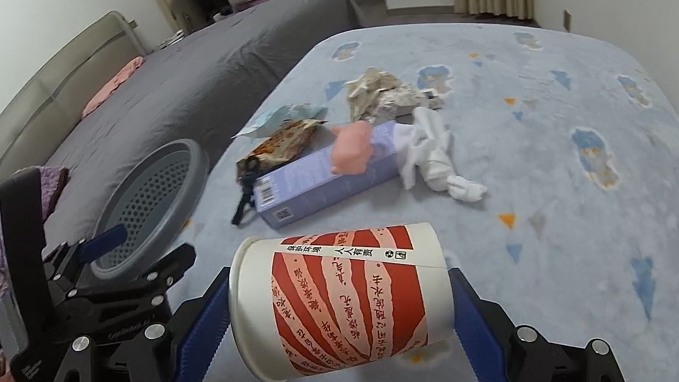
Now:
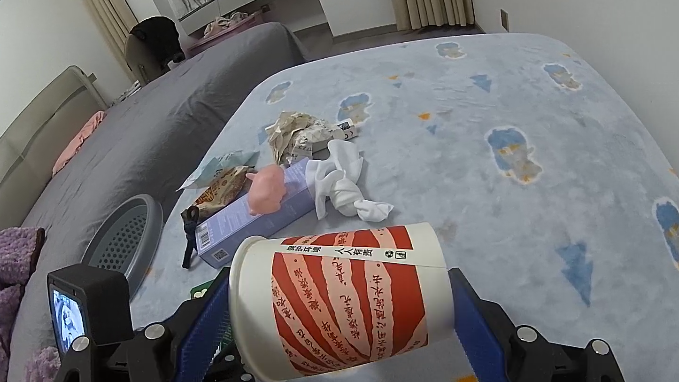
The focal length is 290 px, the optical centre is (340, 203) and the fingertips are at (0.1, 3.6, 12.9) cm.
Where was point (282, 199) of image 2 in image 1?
[368, 160]
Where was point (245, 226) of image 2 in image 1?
[320, 186]
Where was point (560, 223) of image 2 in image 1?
[635, 236]
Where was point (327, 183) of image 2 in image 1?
[422, 151]
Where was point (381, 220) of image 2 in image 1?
[472, 201]
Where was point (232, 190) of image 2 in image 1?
[298, 144]
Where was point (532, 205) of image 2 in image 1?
[612, 212]
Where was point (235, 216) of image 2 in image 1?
[307, 172]
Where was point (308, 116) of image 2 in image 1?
[394, 77]
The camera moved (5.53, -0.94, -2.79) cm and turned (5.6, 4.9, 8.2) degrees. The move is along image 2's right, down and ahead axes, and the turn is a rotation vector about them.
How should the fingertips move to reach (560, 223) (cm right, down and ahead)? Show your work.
In image 1: (635, 236)
Lens distortion: too large to triangulate
Depth ≈ 20.0 cm
Right of the camera ≈ 19.4 cm
Down from the camera ≈ 1.8 cm
Offset = (right, down, depth) - fingertips = (19.4, 1.8, 20.0) - (0.1, 3.6, 12.9) = (19.3, -1.8, 7.1) cm
Between the fingers? no
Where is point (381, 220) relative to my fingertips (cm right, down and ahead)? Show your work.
In image 1: (472, 201)
Lens distortion: too large to triangulate
Depth ≈ 25.5 cm
Right of the camera = (x - centre x) * depth / focal length = (381 - 340) * 25.5 / 290 = 3.6 cm
Down from the camera = (y - centre y) * depth / focal length = (220 - 203) * 25.5 / 290 = 1.5 cm
Offset = (right, down, depth) - fingertips = (3.6, 1.5, 25.5) - (0.1, 3.6, 12.9) = (3.5, -2.1, 12.6) cm
Between the fingers? no
